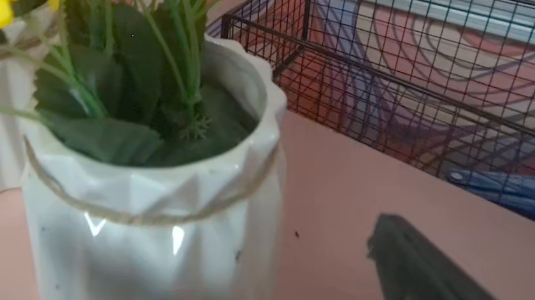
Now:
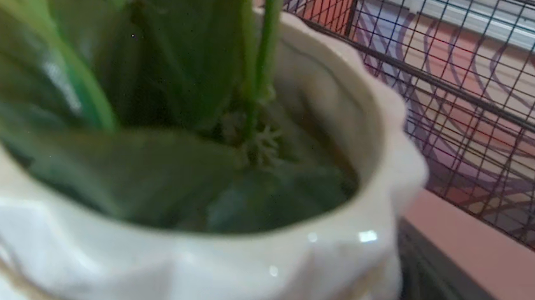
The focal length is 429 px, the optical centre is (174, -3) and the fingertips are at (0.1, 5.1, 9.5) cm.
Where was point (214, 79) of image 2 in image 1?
[165, 92]
